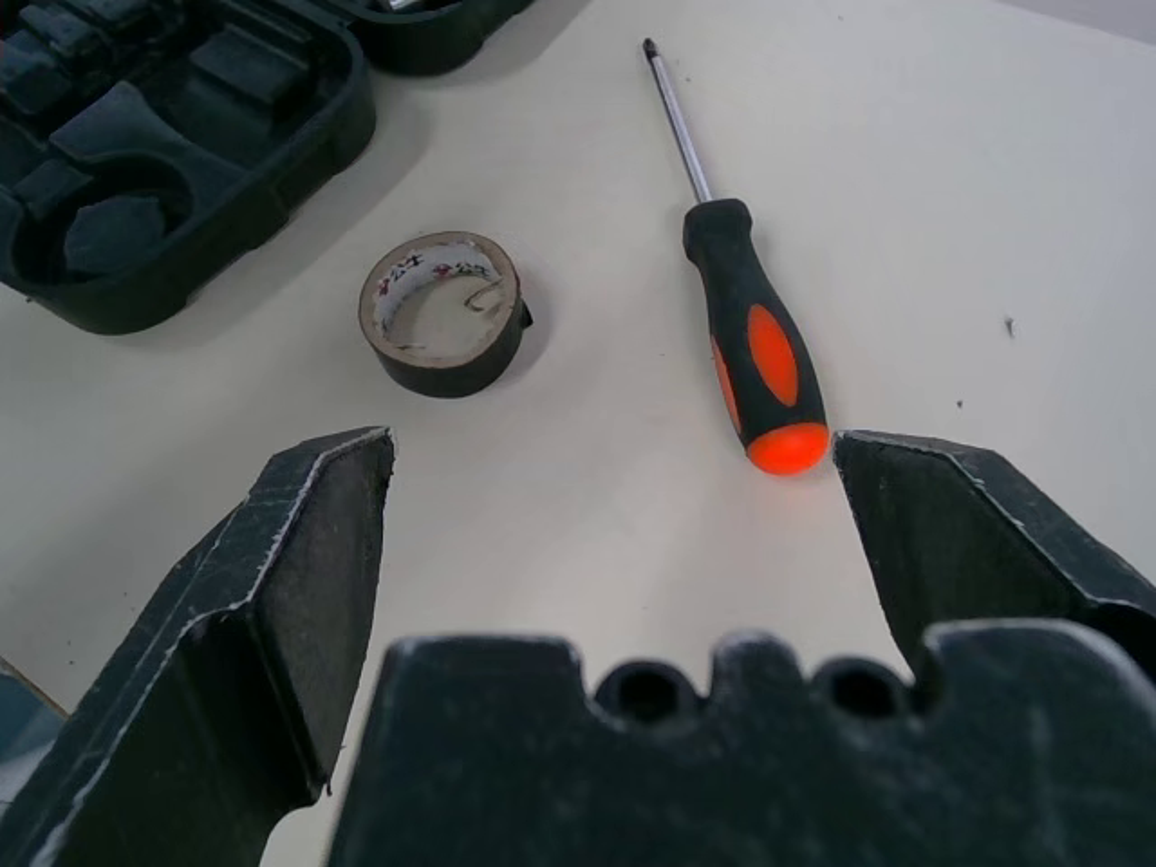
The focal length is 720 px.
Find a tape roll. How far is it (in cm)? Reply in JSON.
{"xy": [445, 311], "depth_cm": 23.4}
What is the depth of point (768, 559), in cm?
19.8
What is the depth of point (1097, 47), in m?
0.27
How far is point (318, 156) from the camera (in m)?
0.25
